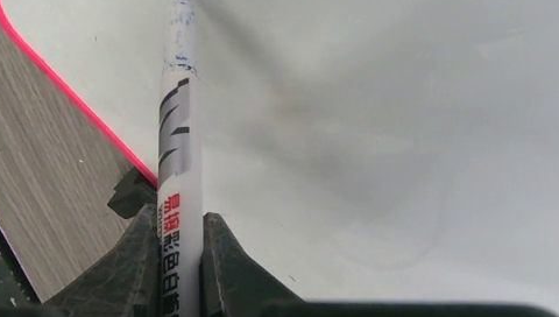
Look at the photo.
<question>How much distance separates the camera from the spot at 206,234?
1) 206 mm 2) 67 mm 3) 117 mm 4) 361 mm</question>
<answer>3</answer>
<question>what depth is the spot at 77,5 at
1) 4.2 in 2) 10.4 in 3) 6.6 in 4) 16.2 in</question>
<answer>3</answer>
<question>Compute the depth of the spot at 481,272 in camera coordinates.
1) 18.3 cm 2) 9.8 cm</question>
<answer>1</answer>
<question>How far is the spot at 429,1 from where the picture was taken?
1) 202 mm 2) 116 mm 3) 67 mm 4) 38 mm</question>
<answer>2</answer>
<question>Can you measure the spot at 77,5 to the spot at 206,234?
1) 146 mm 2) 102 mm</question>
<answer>2</answer>
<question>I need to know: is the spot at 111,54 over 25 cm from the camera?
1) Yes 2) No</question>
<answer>2</answer>
